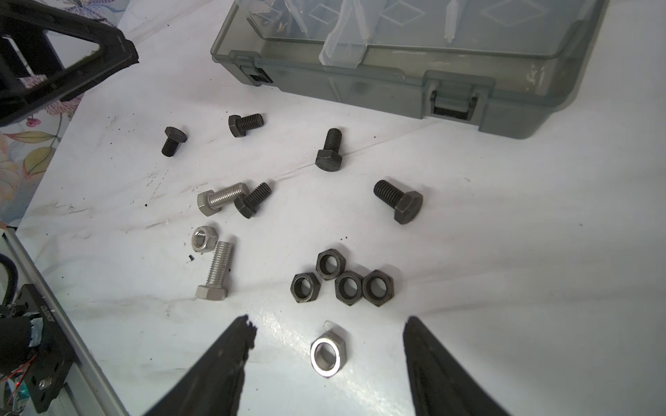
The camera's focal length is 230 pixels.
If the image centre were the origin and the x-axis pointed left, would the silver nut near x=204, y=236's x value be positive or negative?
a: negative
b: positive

b

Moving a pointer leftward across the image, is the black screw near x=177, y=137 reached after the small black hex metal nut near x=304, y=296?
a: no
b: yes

b

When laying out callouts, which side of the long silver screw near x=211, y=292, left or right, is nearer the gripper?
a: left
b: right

b

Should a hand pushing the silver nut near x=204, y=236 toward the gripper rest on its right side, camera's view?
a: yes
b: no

b

